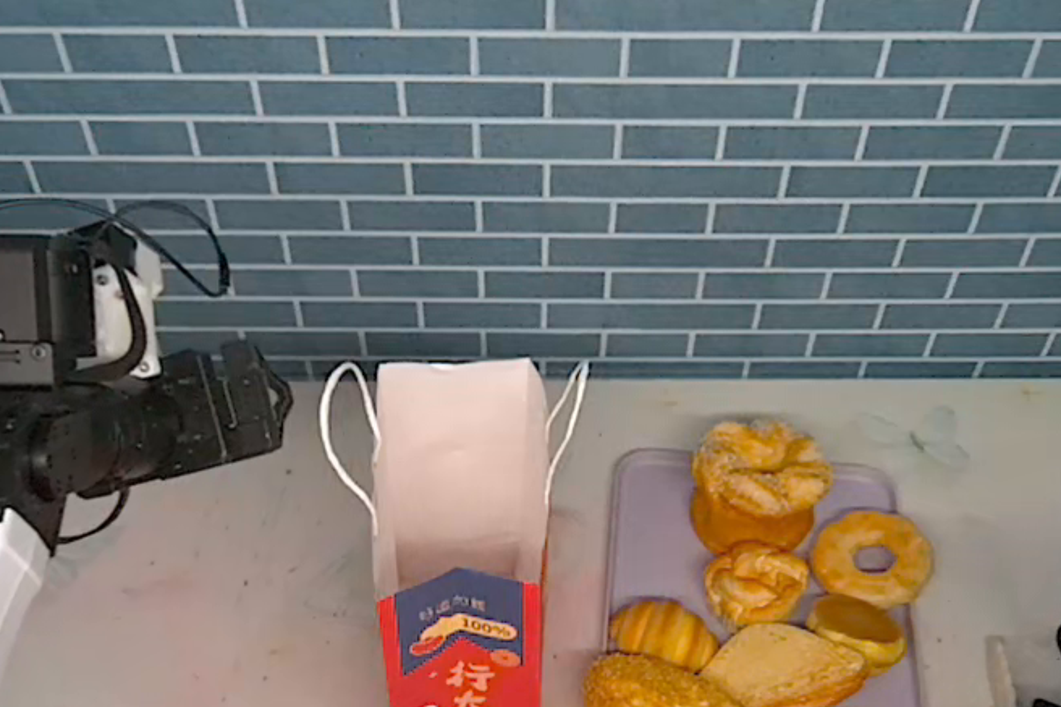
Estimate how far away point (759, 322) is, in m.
1.23
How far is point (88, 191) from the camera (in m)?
1.11
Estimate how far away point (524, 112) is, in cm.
104.2
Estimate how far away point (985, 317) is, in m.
1.23
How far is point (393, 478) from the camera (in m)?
0.98
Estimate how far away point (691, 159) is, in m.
1.08
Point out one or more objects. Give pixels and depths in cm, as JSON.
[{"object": "small shell shaped bread", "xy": [748, 581], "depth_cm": 103.5}, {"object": "red paper gift bag", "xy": [461, 439], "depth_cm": 94.4}, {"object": "purple plastic tray", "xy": [654, 546], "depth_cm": 111.6}, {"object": "small orange bun", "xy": [858, 623], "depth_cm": 100.5}, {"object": "flat tan bread slice", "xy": [783, 673], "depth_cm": 96.6}]
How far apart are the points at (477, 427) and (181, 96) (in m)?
0.41
